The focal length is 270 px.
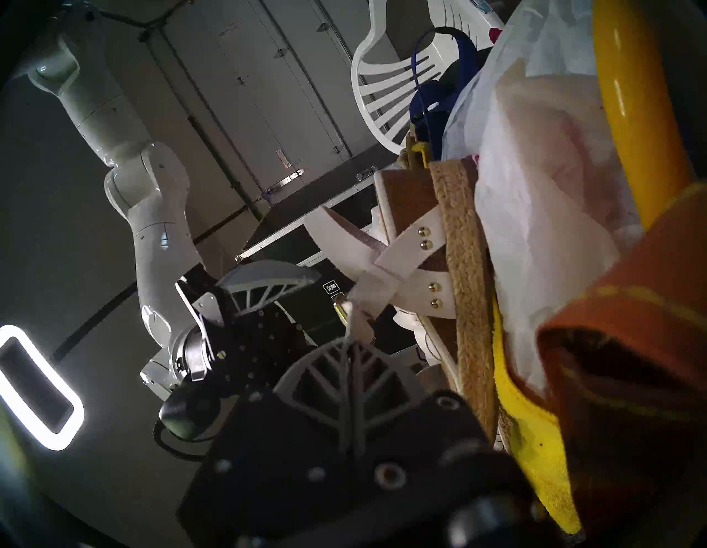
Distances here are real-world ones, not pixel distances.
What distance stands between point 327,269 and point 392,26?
2.472 meters

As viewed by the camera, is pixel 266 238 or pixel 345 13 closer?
pixel 266 238

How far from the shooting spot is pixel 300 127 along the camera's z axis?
2.818 metres

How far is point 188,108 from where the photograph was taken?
263.3cm

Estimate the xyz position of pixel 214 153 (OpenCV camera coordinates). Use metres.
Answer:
(-1.559, -1.347, 2.883)

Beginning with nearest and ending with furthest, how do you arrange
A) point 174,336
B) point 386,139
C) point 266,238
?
point 174,336, point 386,139, point 266,238

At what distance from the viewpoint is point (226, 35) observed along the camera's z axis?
2.314 metres

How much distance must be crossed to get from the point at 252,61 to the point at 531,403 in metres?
3.439

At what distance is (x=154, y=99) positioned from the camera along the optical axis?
7.945 ft

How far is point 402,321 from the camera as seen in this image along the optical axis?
390mm

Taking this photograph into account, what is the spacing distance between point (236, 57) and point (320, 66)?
35.42 inches

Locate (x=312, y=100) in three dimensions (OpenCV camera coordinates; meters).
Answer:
(-0.410, -1.809, 2.690)

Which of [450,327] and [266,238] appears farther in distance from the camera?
[266,238]

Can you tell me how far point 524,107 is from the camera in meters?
0.061

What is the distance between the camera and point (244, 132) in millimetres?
2811

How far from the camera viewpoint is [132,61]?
2.195 metres

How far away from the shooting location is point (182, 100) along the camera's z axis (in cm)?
258.3

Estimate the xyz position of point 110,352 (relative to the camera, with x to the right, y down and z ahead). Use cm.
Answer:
(-132.7, 44.3, 125.6)

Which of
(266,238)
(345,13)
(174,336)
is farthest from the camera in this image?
(345,13)

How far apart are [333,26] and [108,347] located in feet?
10.808

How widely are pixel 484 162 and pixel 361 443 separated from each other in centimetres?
8.9

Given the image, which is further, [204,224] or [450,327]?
[204,224]

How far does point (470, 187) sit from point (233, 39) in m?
3.467
